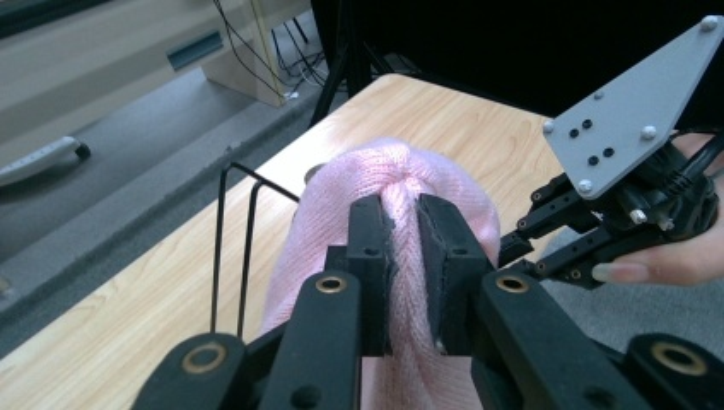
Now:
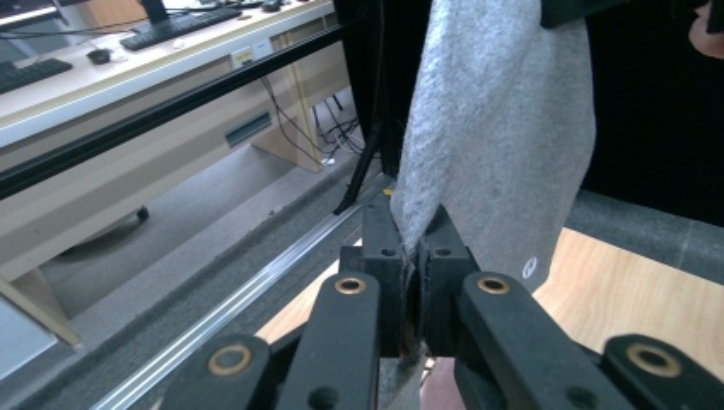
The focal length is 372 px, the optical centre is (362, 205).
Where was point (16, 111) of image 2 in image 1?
out of view
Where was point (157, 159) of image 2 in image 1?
[84, 78]
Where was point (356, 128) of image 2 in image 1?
[322, 62]
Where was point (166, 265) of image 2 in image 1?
[110, 205]
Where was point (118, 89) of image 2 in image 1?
out of view
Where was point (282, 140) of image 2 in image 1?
[239, 70]
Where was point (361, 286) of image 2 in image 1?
on the gripper
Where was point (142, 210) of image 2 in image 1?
[82, 148]
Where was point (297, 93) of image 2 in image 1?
[252, 11]
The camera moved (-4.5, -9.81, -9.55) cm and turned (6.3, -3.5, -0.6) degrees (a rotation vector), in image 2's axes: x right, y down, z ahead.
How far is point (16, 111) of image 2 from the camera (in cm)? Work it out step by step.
Match in image 1: out of view, so can't triangulate
Depth by eye ≈ 92.2 cm
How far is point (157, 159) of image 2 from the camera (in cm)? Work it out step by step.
Match in image 1: (84, 78)
Lens distortion: small
With the camera's turn undone = (84, 78) rotated by (-6.3, 3.5, 0.6) degrees = (126, 124)
Parallax in y = 124 − 159 = -35 px
Pixels from centre = 124 − 205 = -81 px
Depth = (focal length × move down − pixels from centre × move ahead) / parallax = (372 × (-9.81) − (-81) × (-9.55)) / (-35) = (-3649.32 − 773.55) / (-35) = -4422.87 / (-35) = 126.4 cm
